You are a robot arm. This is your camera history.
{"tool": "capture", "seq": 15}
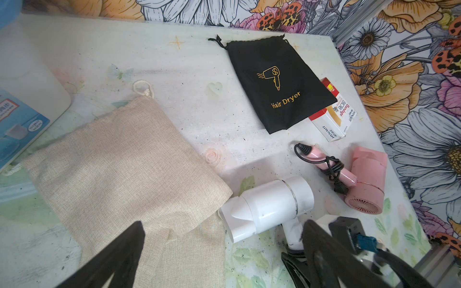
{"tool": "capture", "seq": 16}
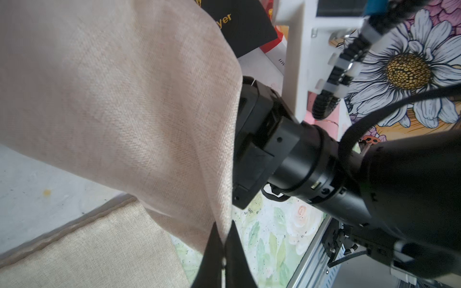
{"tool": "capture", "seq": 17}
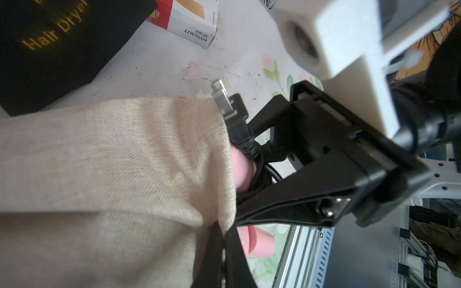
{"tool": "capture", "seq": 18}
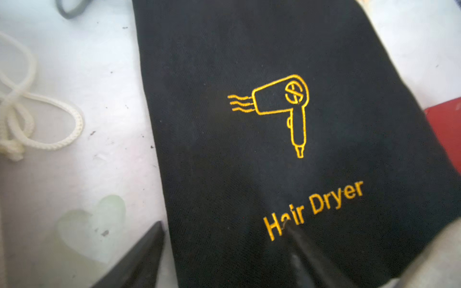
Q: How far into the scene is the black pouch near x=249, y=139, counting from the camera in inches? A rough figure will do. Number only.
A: 5
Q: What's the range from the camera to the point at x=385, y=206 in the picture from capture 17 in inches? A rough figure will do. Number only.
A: 4
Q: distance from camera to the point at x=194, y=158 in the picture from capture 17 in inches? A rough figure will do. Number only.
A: 4
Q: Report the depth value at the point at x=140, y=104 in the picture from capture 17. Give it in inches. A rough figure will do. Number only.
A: 4
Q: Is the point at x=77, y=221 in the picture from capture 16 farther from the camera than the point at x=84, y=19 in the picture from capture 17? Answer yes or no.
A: No
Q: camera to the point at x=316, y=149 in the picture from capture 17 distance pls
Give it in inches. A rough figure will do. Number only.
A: 5
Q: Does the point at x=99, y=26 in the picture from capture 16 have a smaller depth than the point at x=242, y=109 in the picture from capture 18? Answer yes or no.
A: Yes
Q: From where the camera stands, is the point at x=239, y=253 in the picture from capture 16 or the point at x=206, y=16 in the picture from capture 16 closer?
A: point at x=239, y=253 in the picture from capture 16
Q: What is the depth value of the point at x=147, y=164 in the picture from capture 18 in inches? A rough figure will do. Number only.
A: 4
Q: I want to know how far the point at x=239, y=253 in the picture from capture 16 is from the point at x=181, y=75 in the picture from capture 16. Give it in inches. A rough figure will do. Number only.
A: 3
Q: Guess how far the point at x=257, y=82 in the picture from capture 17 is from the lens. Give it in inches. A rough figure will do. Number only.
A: 14
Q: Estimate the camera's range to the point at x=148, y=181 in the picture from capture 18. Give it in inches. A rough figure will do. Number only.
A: 4
